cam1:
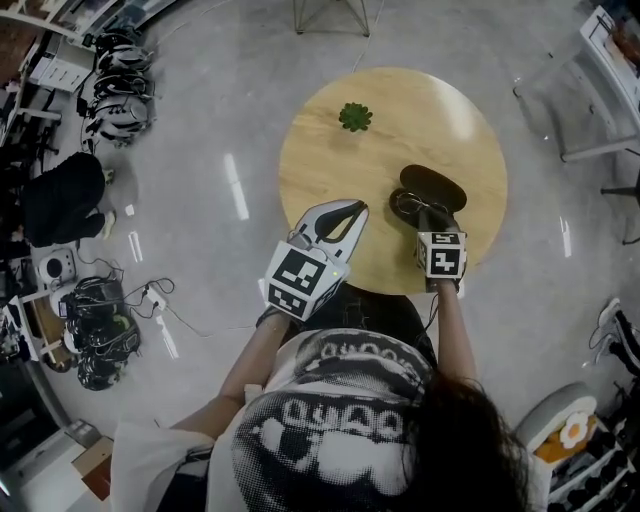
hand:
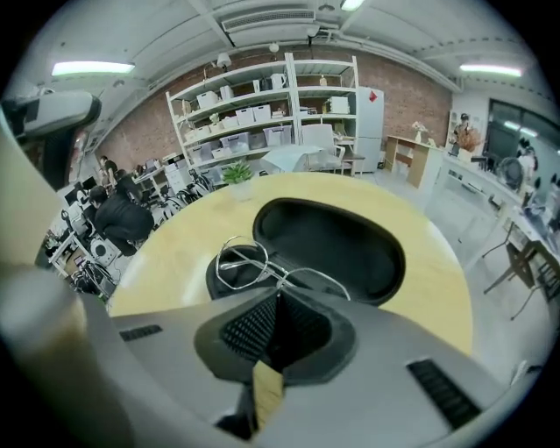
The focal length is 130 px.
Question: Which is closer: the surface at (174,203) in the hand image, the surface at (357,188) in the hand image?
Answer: surface at (357,188) in the hand image

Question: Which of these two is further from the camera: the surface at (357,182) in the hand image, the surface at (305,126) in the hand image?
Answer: surface at (305,126) in the hand image

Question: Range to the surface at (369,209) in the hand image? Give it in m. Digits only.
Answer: 0.217

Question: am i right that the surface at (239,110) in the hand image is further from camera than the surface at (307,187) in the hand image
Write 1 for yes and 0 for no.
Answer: 1

